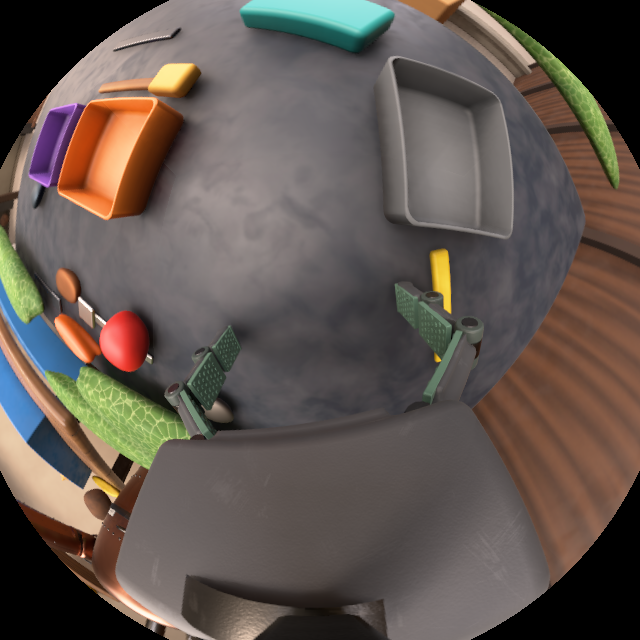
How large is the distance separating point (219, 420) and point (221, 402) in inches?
1.20

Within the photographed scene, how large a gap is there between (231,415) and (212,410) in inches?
0.92

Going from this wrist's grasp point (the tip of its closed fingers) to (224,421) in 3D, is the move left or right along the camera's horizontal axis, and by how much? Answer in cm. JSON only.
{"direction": "left", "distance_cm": 10.9}

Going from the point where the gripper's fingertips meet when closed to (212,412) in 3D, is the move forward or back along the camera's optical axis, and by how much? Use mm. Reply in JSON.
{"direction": "forward", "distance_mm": 34}

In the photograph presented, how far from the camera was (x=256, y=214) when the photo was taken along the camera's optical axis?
143mm

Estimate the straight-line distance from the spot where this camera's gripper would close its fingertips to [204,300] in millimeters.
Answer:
99

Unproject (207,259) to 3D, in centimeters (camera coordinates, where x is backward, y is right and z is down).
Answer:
(-15.6, -9.4, -5.0)

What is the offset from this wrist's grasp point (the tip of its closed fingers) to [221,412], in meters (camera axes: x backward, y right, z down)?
(-0.036, -0.105, 0.106)

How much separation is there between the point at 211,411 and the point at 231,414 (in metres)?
0.024

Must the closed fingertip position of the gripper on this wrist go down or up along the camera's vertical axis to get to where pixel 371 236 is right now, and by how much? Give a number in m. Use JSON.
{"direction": "up", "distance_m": 0.063}

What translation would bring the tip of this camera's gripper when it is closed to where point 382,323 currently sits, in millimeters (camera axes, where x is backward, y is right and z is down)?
(-17, 62, 5)

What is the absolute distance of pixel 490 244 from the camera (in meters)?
0.153

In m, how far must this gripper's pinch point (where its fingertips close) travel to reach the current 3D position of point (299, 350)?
0.043

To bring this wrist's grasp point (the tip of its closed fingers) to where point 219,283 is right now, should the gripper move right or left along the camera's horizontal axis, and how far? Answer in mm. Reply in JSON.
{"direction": "left", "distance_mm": 80}

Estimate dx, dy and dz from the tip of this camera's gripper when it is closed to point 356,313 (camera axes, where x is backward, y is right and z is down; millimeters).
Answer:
(-12, 37, -4)

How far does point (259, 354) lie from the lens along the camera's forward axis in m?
0.198

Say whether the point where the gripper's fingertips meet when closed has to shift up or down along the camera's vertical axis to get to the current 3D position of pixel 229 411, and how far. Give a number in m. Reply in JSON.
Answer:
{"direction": "down", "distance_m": 0.105}

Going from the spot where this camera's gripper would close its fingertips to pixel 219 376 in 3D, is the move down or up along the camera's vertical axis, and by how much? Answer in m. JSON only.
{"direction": "down", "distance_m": 0.042}

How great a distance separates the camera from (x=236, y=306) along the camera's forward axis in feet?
0.576

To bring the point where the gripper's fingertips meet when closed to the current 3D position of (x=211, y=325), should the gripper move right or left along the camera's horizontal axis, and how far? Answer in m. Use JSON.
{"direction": "left", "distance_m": 0.096}
